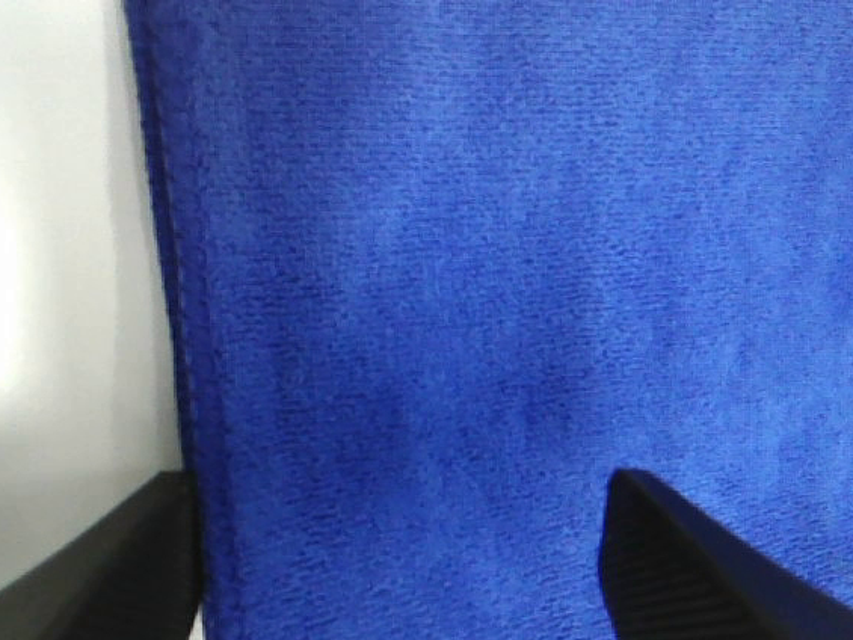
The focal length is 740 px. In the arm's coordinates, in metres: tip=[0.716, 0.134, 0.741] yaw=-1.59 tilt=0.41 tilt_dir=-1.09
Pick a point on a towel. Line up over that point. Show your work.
Towel: pixel (494, 302)
Going straight down, the gripper lands at: (375, 499)
Gap right in the image ≈ 0.023 m
Gap up in the image ≈ 0.033 m
Image right, in the arm's axes = (cos(yaw), sin(yaw)) = (cos(-1.59), sin(-1.59)) = (-0.019, -1.000)
Image up, in the arm's axes = (-sin(yaw), cos(yaw)) = (1.000, -0.019)
Move = gap right × image right + gap up × image up = 0.023 × (-0.019, -1.000) + 0.033 × (1.000, -0.019) = (0.033, -0.024) m
Goal = tip + move = (0.716, 0.134) + (0.033, -0.024) = (0.749, 0.110) m
Distance to move = √(0.033² + (-0.024)²) = 0.041 m
Already lined up (within 0.02 m)? 0.041 ≥ 0.02, so no
